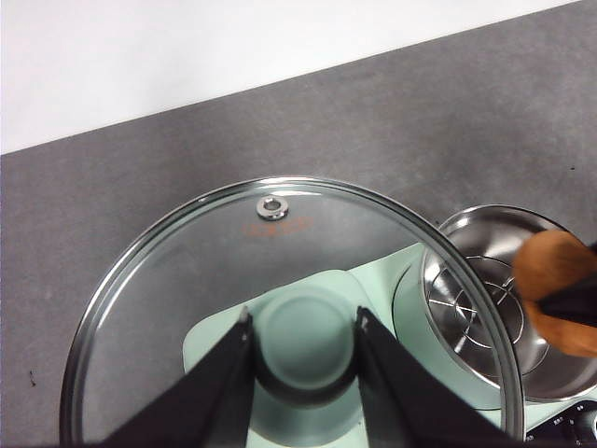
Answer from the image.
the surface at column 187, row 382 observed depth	8.4 cm
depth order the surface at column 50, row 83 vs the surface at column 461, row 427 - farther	The surface at column 50, row 83
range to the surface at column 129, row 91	51.9 cm
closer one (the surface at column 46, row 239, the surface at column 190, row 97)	The surface at column 46, row 239
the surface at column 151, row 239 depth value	16.3 cm
